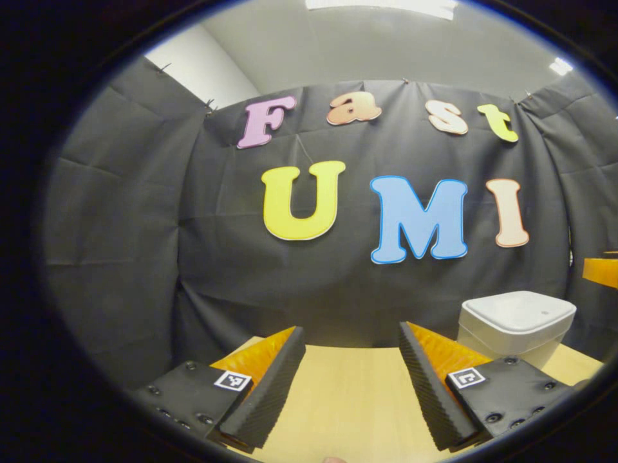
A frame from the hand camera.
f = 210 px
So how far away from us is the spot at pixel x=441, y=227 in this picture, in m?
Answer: 0.667 m
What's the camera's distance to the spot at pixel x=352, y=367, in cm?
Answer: 54.1 cm
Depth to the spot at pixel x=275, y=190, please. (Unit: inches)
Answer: 33.3 in
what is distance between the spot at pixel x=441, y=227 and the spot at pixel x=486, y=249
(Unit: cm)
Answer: 24.5 cm
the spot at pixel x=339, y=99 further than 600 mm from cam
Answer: yes
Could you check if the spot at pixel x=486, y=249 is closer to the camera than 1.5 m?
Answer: yes
